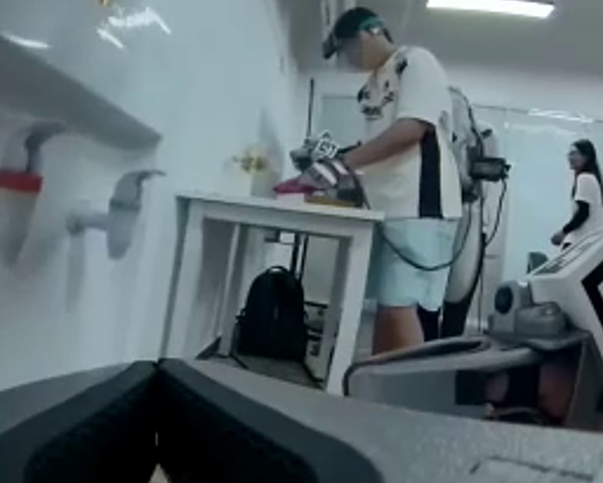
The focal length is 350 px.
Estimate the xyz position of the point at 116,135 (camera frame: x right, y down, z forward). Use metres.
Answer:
(-0.152, -0.089, 0.262)

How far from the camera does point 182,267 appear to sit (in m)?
1.11

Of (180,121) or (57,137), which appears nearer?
(57,137)

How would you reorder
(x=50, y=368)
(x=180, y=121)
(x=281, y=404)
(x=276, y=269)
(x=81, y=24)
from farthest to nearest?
(x=276, y=269) > (x=180, y=121) > (x=50, y=368) > (x=81, y=24) > (x=281, y=404)

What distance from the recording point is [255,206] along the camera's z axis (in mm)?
1072

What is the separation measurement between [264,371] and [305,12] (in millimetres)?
3330

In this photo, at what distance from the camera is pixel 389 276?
4.278 ft

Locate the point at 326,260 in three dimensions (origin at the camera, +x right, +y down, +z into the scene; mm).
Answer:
(235, 178, 3550)

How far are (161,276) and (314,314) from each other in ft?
8.07

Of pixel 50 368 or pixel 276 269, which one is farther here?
pixel 276 269

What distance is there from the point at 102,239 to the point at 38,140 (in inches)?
6.60

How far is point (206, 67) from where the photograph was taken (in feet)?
3.82

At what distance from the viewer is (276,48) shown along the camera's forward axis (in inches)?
100.31

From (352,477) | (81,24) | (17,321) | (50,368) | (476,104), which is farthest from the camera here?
(476,104)

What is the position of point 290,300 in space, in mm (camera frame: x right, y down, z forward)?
(-55, 347, 2185)

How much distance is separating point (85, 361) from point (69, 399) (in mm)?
256

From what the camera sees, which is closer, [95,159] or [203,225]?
[95,159]

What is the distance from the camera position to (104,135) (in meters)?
0.25

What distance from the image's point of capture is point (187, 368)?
0.10 metres

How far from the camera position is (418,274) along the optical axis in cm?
130.1

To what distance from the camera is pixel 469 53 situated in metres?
4.10

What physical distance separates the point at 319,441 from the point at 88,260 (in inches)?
10.54

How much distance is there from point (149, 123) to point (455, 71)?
15.582 ft
